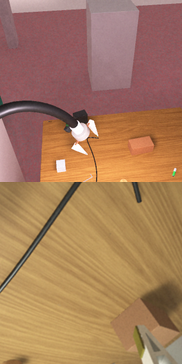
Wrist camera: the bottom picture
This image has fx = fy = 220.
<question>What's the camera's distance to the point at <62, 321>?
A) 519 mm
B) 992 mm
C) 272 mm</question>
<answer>C</answer>
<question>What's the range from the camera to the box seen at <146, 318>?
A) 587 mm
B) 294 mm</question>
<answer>B</answer>
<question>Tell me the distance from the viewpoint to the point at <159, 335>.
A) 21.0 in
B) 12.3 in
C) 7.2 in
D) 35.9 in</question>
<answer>B</answer>
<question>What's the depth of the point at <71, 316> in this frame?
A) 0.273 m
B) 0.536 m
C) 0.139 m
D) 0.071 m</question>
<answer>A</answer>
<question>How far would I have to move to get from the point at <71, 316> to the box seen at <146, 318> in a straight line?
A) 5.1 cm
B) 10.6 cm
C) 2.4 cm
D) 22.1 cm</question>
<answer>B</answer>
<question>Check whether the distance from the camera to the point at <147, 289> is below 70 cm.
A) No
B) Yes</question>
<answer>B</answer>
